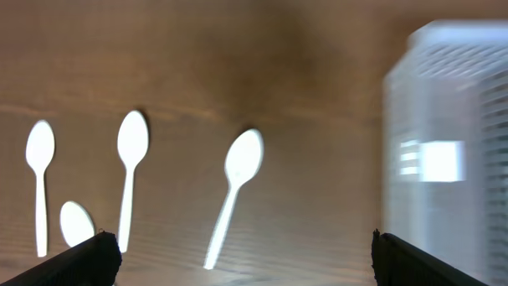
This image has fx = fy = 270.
**To come at the white plastic spoon at [75, 221] from its side facing the gripper, should you approach it from its left or right, in the camera's view?**
right

**If you had to point to where the glossy spoon at [133, 137] is, would you point left or right of centre?**
left

